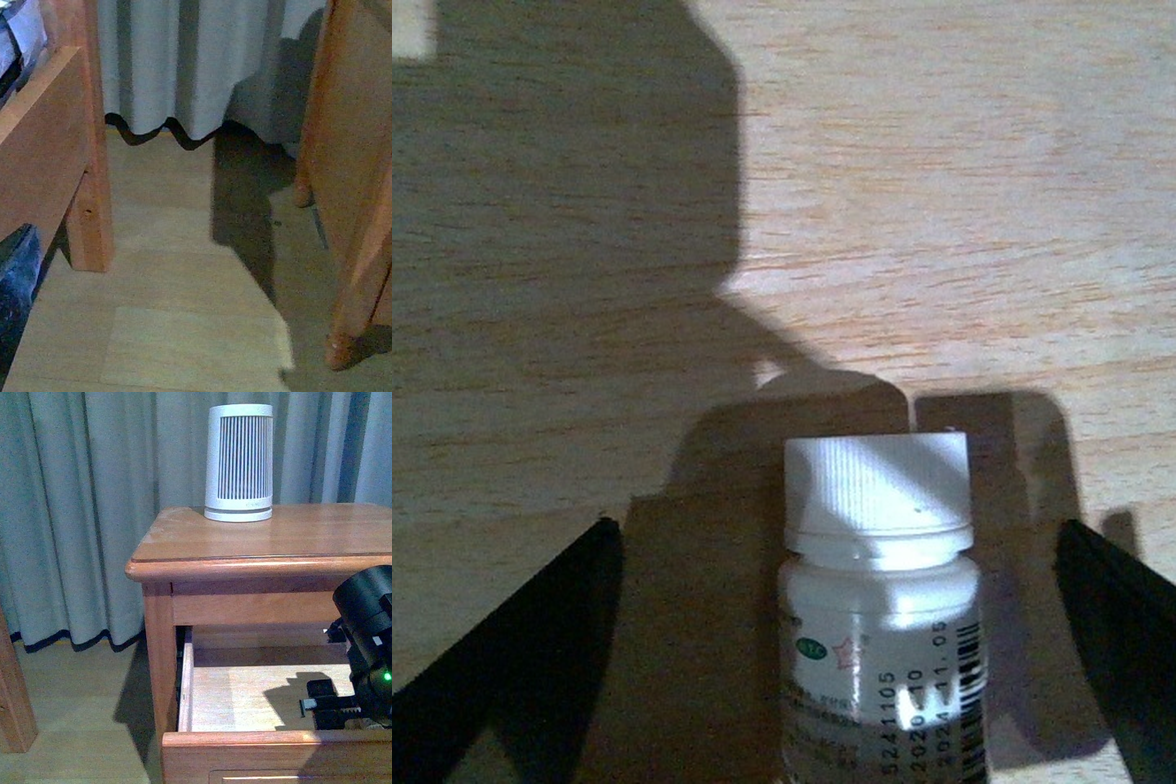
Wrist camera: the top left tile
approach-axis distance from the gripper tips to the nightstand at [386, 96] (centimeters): 34.2
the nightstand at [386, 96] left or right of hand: right
